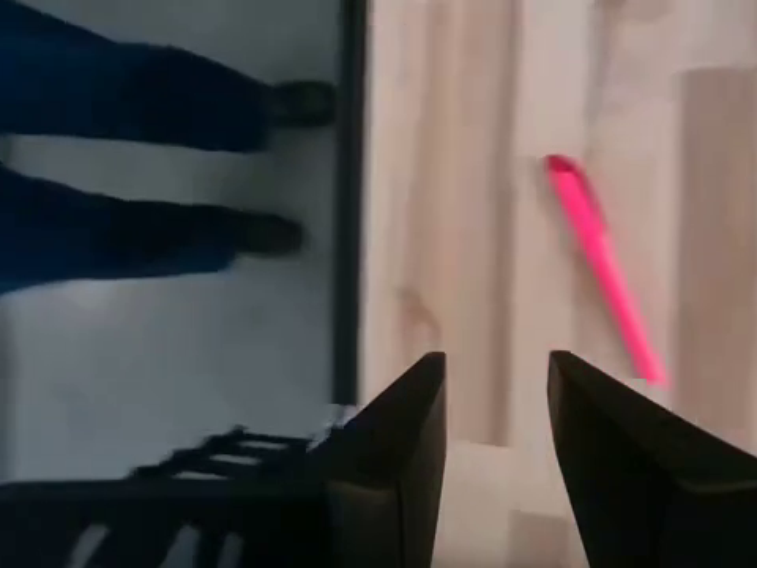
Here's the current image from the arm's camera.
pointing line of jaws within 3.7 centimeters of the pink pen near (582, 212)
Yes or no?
No.
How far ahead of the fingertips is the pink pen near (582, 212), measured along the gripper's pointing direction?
About 18.6 centimeters.
